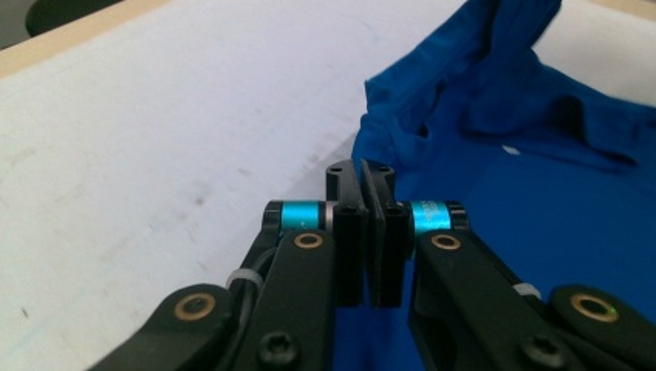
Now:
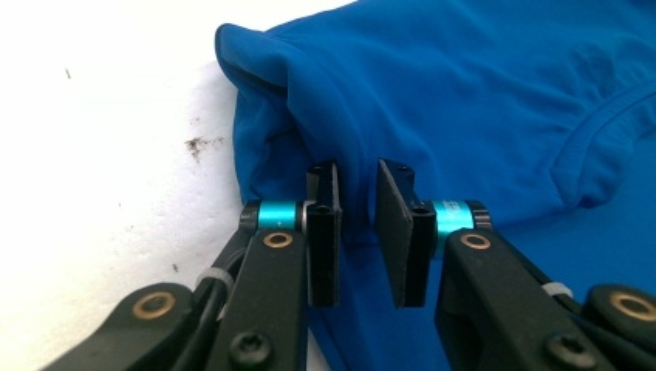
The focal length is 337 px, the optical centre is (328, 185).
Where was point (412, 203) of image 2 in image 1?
on the gripper
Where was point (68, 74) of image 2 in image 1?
[25, 312]
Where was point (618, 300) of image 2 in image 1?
on the gripper
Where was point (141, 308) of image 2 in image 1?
on the gripper
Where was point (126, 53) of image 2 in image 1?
[69, 275]
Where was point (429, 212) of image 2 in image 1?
on the gripper
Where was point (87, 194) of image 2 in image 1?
out of view
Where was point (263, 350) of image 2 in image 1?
on the gripper
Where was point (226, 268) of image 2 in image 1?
on the gripper
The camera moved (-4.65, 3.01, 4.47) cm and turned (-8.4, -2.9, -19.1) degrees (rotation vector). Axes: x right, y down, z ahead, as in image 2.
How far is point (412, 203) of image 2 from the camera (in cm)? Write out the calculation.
Match in image 1: it moves with the camera, so can't triangulate
Estimated depth ~ 8.1 cm
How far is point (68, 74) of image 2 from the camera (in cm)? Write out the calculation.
Match in image 1: (25, 312)
Lens distortion: small
Corrected for the turn = (25, 312) rotated by (8.4, 2.9, 19.1) degrees = (45, 160)
Parallax in y = 160 - 74 = 86 px
Pixels from centre = 160 - 185 = -25 px
Depth = (focal length * move down - pixels from centre * move ahead) / parallax = (337 * 3.01 - (-25) * 4.47) / 86 = (1014.37 - (-111.75)) / 86 = 1126.12 / 86 = 13.1 cm
